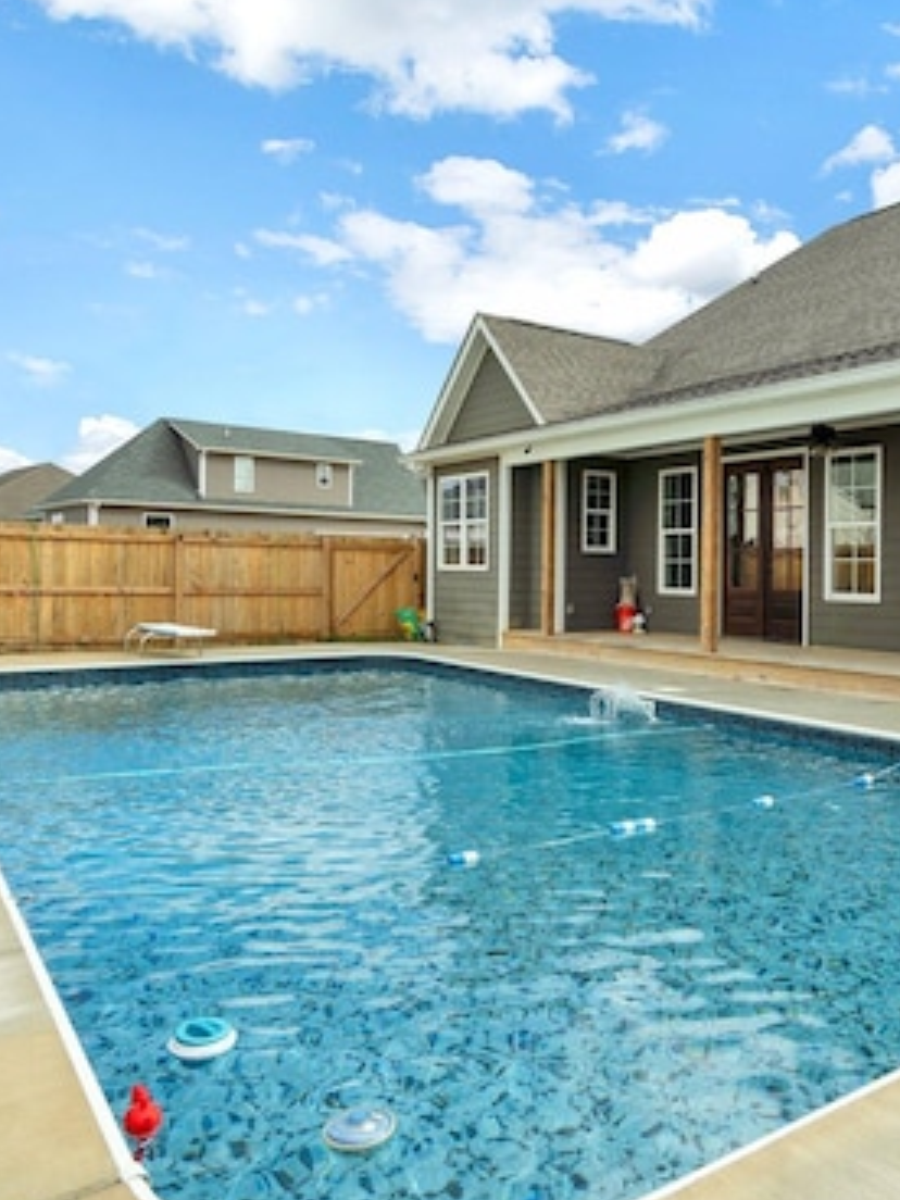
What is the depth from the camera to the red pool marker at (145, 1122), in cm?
251.8
